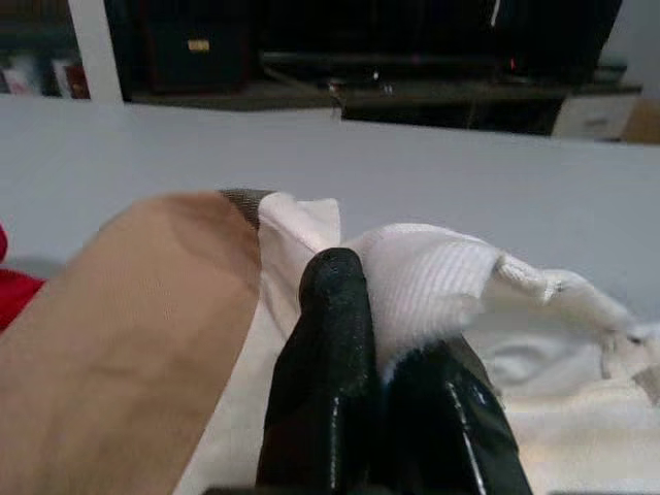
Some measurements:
Do you think the spot at pixel (370,292) or the spot at pixel (186,241) is closer to the camera?
1: the spot at pixel (186,241) 2: the spot at pixel (370,292)
2
Do you think the spot at pixel (93,437) or the spot at pixel (149,95) is closer to the camera?
1: the spot at pixel (93,437) 2: the spot at pixel (149,95)
1
Do you think the spot at pixel (172,392) or the spot at pixel (238,239) is closer to the camera?
1: the spot at pixel (172,392) 2: the spot at pixel (238,239)
1
Camera distance of the spot at pixel (171,64)?
1: 1.823 m 2: 3.586 m 3: 0.472 m 4: 0.927 m
4
Next, the distance between the spot at pixel (93,437) and the spot at pixel (171,64).
1: 0.982 m 2: 1.602 m
1
Can you estimate how far the spot at pixel (172,392) is from the spot at pixel (186,241)?
1: 0.027 m 2: 0.055 m
2
